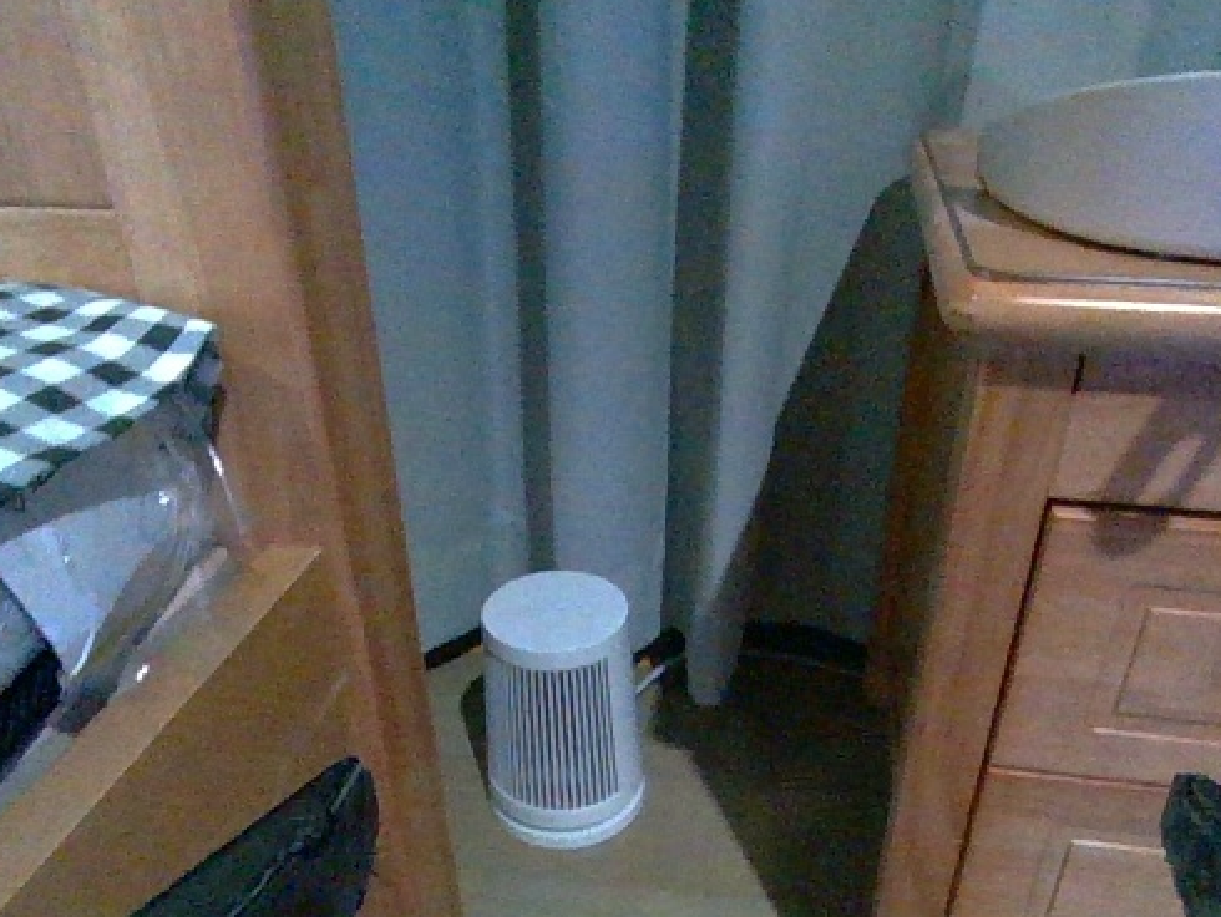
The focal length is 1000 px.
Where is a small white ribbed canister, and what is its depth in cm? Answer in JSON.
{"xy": [564, 711], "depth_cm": 76.9}
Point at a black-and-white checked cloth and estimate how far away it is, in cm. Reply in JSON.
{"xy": [8, 409], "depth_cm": 27.3}
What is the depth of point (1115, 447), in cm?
39.5
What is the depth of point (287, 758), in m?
0.370
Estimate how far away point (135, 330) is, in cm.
31.9
